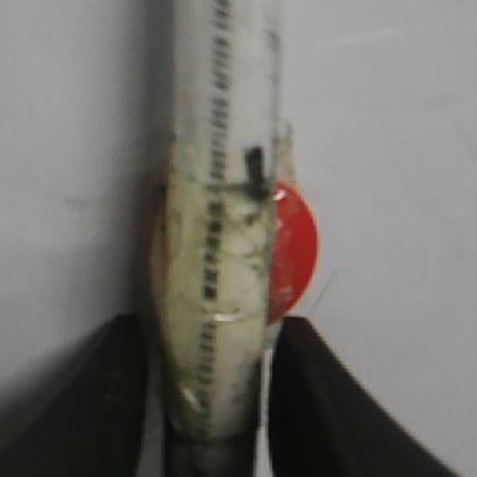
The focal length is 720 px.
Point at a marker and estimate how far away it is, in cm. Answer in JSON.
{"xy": [215, 261], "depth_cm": 9.7}
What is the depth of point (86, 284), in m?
0.118
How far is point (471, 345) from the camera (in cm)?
15.8
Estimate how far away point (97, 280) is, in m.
0.119
